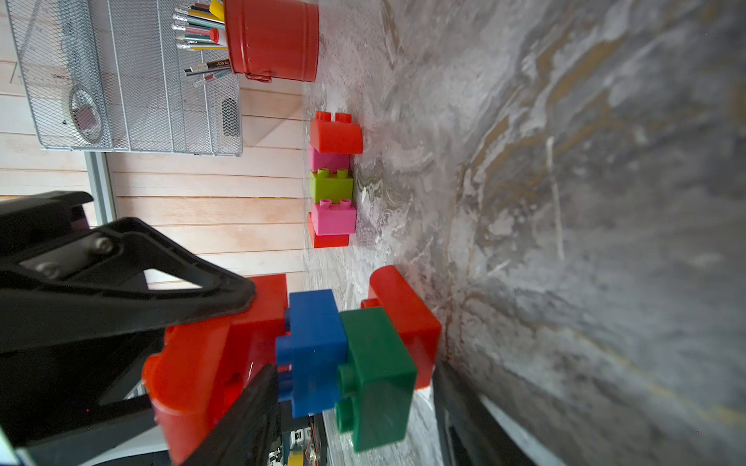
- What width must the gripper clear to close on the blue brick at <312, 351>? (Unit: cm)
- Approx. 2.3 cm.
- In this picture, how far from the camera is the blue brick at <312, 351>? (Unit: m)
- Approx. 0.083 m.
